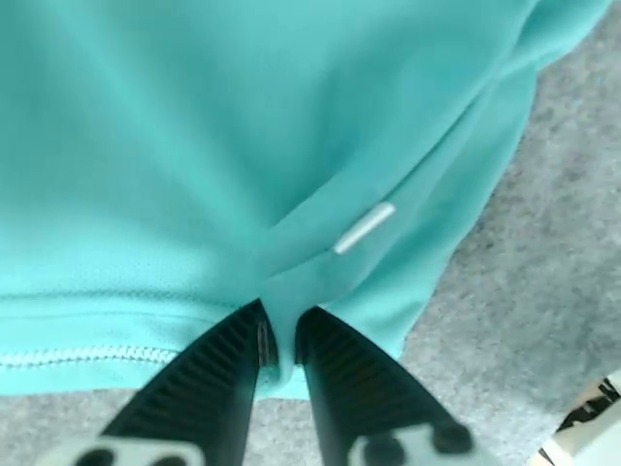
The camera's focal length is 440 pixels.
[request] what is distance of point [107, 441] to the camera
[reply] roughly 75mm
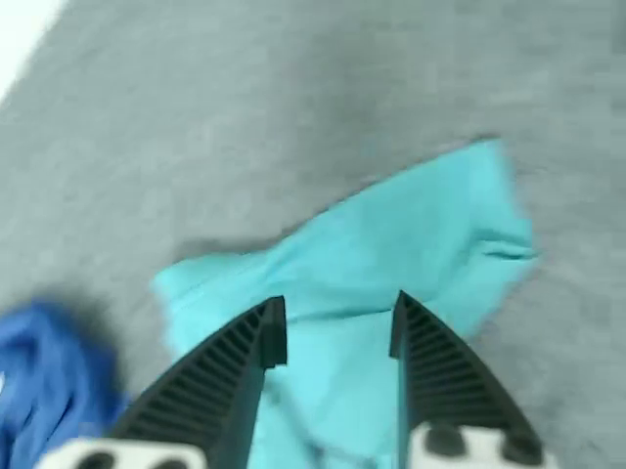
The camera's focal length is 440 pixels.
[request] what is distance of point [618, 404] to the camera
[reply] roughly 237mm
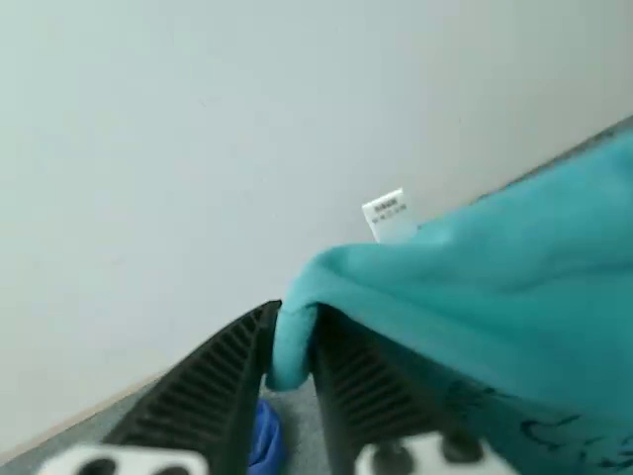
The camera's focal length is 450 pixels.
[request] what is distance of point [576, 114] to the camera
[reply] roughly 641mm
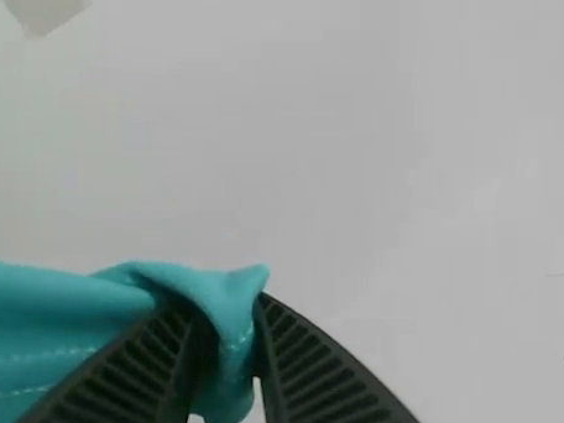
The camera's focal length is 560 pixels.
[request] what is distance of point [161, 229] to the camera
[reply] roughly 586mm
